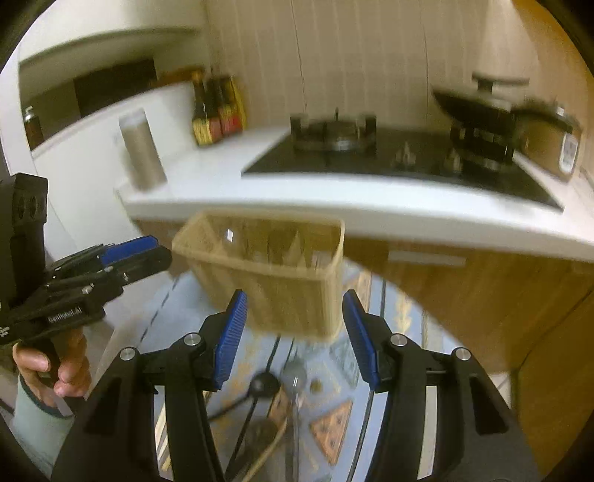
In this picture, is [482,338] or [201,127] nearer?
[482,338]

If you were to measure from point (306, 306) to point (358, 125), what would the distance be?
0.491m

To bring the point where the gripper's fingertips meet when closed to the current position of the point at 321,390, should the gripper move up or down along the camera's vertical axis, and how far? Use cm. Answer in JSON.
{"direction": "down", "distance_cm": 13.9}

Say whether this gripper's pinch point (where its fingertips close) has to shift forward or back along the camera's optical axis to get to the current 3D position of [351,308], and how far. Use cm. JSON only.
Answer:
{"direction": "back", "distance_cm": 2.6}

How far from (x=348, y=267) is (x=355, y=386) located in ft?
0.615

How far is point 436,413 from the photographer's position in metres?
0.169

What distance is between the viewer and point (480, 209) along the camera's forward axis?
10.42 inches

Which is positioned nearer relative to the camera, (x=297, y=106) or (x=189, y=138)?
(x=189, y=138)

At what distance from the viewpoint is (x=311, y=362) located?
25.6 centimetres

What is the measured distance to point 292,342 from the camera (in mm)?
281

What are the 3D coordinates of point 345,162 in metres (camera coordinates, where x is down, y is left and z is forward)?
(-0.150, -0.093, 0.413)

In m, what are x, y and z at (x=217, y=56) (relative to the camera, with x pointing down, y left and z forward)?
(-0.754, 0.322, 0.657)

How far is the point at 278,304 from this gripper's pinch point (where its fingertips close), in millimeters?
108

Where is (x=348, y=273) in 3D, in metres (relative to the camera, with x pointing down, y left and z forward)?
(0.050, -0.082, 0.350)

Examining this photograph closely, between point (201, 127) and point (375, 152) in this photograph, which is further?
point (201, 127)

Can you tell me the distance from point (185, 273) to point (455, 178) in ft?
1.783

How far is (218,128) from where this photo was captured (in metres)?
0.667

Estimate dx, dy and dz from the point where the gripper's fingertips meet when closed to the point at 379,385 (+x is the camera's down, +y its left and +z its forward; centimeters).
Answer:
(1.1, -2.6, -6.9)

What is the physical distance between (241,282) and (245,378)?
0.137 metres

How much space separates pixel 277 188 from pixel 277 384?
28.9 centimetres

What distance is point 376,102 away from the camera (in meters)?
0.665

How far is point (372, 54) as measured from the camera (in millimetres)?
547

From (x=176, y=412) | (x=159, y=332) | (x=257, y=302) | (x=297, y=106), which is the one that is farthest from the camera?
(x=297, y=106)

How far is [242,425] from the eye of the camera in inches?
7.88

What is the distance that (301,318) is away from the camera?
9.50 inches

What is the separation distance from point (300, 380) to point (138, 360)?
22.7 cm

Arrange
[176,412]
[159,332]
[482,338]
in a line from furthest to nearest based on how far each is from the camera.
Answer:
[482,338] > [159,332] > [176,412]
